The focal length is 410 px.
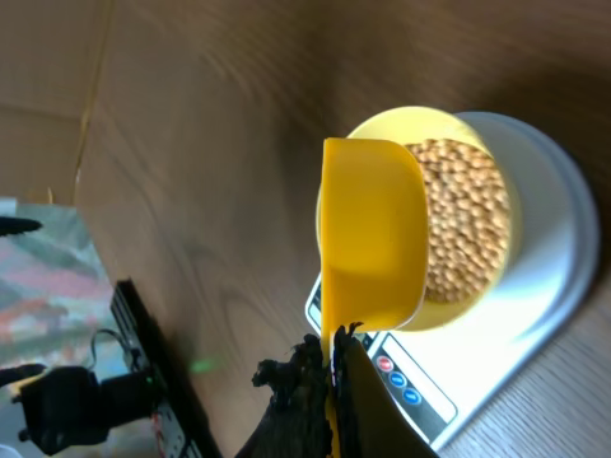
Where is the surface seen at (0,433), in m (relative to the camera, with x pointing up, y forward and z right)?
(-0.219, 0.450, -0.327)

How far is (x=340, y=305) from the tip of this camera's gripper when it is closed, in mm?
18

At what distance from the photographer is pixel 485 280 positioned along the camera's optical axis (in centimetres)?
21.9

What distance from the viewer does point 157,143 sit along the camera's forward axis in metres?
0.615

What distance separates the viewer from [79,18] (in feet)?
2.436

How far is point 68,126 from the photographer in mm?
841

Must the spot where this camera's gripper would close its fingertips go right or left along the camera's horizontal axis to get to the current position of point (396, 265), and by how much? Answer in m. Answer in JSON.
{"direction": "right", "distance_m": 0.021}

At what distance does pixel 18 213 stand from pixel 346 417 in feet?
3.391

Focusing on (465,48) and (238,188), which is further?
(238,188)

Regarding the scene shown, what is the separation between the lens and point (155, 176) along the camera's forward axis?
0.619 metres

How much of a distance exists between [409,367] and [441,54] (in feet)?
0.720

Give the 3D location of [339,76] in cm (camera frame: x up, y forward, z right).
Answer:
(13.1, 35.4, 2.9)

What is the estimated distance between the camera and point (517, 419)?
251 mm

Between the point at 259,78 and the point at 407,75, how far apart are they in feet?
0.613

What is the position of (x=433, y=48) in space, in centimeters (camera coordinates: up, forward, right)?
(12.8, 28.9, 9.1)

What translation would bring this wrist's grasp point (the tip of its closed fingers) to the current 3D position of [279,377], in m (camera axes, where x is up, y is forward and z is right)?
(0.005, -0.012, -0.008)

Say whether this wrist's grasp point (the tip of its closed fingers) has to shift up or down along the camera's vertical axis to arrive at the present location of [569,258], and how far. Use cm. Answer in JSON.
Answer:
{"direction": "up", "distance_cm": 2.0}

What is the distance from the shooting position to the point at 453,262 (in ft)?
0.751

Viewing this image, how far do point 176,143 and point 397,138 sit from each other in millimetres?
409

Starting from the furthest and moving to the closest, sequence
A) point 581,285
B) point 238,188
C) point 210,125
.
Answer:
point 210,125 → point 238,188 → point 581,285

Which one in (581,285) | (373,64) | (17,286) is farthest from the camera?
(17,286)

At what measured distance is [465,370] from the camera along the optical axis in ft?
0.823

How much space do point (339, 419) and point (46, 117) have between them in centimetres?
93.3

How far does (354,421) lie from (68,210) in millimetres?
1046

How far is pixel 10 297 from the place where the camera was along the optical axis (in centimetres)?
100.2

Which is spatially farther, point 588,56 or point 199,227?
point 199,227

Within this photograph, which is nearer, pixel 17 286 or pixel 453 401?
pixel 453 401
